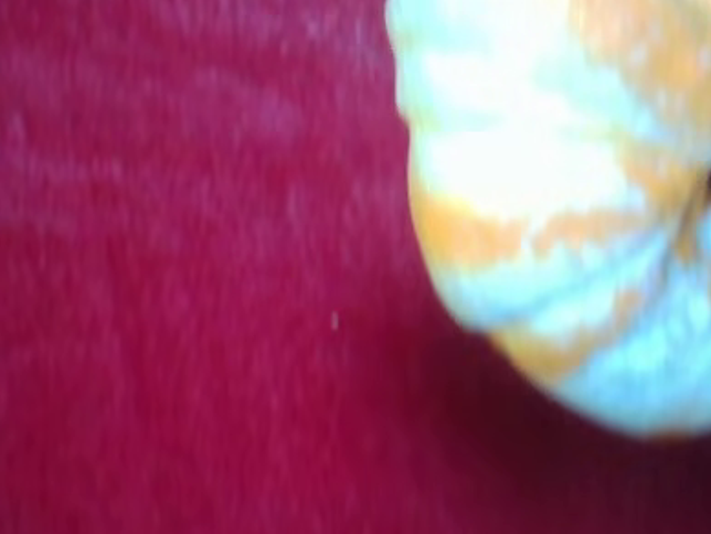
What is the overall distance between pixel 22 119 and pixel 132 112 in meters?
0.02

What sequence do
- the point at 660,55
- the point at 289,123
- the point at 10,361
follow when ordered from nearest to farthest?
the point at 660,55
the point at 289,123
the point at 10,361

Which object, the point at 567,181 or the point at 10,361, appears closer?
the point at 567,181

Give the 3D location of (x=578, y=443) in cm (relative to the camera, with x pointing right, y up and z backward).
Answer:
(4.4, -3.5, -22.0)

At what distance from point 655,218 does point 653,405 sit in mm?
37

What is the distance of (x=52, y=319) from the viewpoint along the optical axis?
0.23 m

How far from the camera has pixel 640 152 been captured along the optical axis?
6.36 inches

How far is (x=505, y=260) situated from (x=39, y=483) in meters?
0.12

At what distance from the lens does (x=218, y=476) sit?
0.23 m

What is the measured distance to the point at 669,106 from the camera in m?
0.16

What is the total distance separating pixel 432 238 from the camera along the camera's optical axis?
7.10 inches

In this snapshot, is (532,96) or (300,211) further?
(300,211)

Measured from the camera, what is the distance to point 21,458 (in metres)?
0.24

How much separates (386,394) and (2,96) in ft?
0.32

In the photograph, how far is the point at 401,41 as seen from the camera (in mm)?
176

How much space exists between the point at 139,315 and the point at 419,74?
87 mm

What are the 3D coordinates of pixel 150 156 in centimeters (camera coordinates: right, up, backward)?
(-4.1, 2.2, -22.1)

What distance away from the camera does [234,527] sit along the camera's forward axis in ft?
0.77

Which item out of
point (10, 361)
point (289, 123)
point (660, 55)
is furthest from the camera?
point (10, 361)

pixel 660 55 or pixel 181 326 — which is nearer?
pixel 660 55

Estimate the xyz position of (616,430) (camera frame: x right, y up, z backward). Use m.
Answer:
(0.051, -0.032, -0.218)

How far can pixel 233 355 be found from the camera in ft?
0.75

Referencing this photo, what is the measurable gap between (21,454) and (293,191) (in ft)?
0.28
